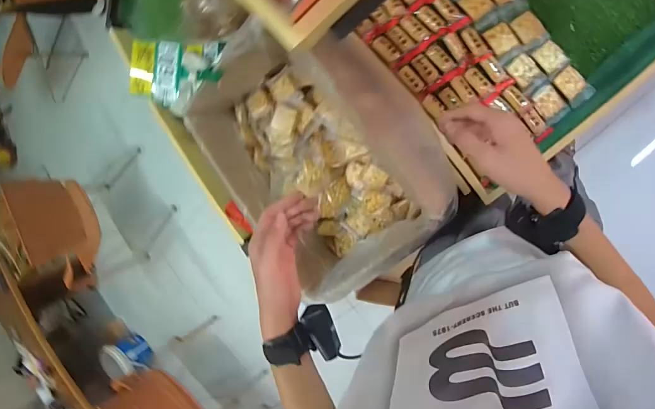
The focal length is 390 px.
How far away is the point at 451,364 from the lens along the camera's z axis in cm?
28.1

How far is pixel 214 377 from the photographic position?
2131mm

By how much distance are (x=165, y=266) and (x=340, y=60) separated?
6.019 ft

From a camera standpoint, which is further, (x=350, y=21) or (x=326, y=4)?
(x=350, y=21)

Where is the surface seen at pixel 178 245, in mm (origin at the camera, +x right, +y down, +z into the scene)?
(-809, 224, 1976)

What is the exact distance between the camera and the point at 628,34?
546 mm

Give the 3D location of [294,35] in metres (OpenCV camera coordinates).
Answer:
(-0.031, -0.151, 0.323)

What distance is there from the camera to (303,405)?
44.2 centimetres

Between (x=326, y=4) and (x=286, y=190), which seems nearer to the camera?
(x=326, y=4)

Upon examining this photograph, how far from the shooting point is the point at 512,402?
22.8 centimetres

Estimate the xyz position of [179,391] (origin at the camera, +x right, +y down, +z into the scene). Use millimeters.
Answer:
(-708, 878, 1576)

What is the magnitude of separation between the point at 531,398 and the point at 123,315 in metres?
2.676

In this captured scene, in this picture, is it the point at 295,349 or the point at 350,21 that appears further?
the point at 295,349

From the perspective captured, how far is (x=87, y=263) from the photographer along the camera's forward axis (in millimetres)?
1696

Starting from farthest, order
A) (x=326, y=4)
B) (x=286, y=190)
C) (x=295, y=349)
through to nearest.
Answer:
(x=286, y=190), (x=295, y=349), (x=326, y=4)

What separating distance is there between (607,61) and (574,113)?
13.7cm

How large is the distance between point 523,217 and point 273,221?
11.14 inches

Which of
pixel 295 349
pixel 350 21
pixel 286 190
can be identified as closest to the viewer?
pixel 350 21

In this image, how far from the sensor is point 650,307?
303 millimetres

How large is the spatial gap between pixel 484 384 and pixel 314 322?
24.0 centimetres

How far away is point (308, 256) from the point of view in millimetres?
764

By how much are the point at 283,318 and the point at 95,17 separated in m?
2.438

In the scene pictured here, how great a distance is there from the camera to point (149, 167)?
1.975 m
